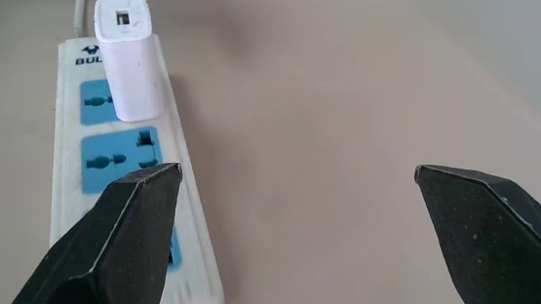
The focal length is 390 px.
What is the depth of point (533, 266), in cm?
6.2
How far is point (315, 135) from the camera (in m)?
0.238
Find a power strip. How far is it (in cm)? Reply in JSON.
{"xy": [99, 148], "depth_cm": 18.2}
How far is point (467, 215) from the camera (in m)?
0.080
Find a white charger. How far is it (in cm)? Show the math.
Location: (123, 25)
Edges: (104, 62), (156, 52)
Size in the image = √((156 - 104)² + (62 - 52)²) = 53 px
Physical size ≈ 2.4 cm
Depth = focal length · physical size / size in the image = 390 · 2.4 / 53 = 17.7 cm
